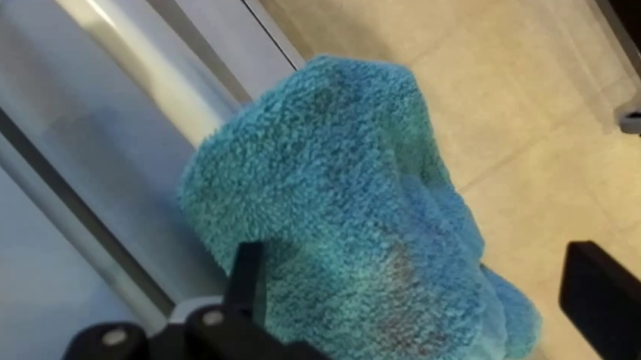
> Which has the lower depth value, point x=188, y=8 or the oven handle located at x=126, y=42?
the oven handle located at x=126, y=42
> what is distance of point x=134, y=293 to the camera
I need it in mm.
159 mm
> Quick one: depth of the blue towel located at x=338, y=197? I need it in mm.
164 mm
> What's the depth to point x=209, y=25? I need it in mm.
439 mm
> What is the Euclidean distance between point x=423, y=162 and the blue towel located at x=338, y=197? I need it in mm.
81 mm
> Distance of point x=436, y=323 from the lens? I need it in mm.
166 mm
